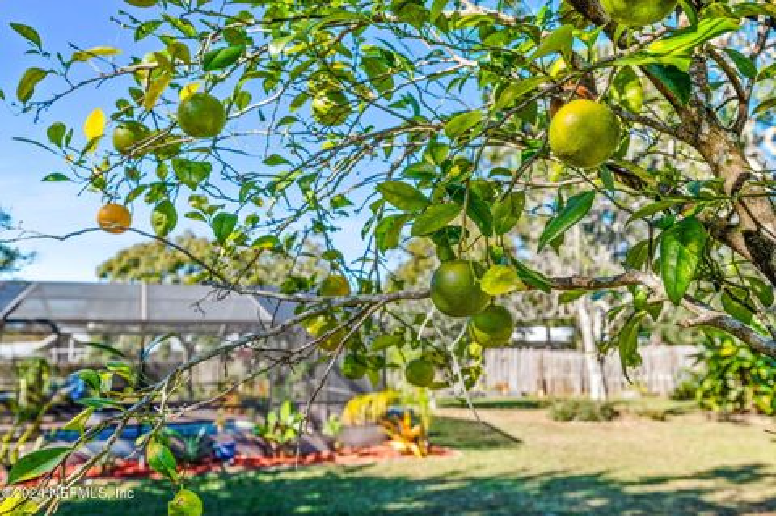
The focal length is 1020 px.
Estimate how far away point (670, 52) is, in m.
1.011
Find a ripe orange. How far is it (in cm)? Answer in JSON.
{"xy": [584, 133], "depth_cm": 101.9}
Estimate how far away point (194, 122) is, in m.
1.052
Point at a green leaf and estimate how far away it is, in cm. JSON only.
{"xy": [692, 36], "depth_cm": 101.0}
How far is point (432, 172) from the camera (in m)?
1.054
